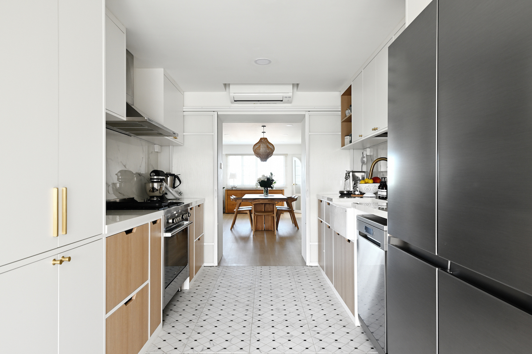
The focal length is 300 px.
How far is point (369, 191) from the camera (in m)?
3.016
